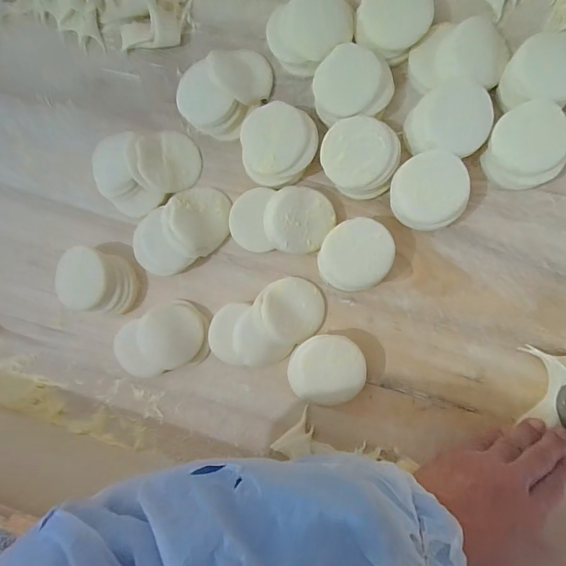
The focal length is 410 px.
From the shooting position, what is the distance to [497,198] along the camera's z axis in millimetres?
361

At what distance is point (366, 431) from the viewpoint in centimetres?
38.1

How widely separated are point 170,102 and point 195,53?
50 millimetres

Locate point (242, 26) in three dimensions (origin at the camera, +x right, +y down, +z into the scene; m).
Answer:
(-0.038, -0.241, 0.381)

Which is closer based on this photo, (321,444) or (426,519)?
(426,519)

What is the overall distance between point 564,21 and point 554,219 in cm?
16.8

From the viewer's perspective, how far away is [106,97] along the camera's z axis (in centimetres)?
39.3

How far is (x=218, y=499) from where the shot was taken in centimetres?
22.0

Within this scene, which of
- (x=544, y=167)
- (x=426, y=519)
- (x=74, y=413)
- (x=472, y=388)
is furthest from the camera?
(x=74, y=413)

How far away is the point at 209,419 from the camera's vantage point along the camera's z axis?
1.298 ft

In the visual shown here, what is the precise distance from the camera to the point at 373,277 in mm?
353

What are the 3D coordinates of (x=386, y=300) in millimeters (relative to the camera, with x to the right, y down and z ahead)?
(96, 16, 376)

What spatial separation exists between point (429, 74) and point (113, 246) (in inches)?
12.83

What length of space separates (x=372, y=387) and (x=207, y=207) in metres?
0.228

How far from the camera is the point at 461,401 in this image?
372mm

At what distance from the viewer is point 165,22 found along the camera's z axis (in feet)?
1.202

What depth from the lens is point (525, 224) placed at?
14.22 inches

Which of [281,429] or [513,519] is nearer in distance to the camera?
[513,519]

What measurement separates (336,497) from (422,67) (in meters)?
0.344

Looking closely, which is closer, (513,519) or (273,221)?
(513,519)

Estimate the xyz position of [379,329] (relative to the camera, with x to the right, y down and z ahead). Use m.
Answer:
(0.090, 0.043, 0.378)

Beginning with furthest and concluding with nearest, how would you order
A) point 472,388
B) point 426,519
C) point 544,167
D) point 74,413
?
1. point 74,413
2. point 472,388
3. point 544,167
4. point 426,519

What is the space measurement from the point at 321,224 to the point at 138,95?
0.218 m
